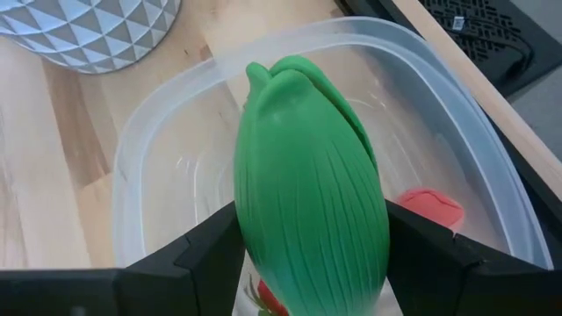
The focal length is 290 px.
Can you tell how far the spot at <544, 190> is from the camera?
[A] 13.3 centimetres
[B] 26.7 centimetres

A

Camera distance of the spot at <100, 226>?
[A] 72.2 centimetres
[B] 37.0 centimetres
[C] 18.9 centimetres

C

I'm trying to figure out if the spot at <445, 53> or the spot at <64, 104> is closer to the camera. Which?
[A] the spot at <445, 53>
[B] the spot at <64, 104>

A

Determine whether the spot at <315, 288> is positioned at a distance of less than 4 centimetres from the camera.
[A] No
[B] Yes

A

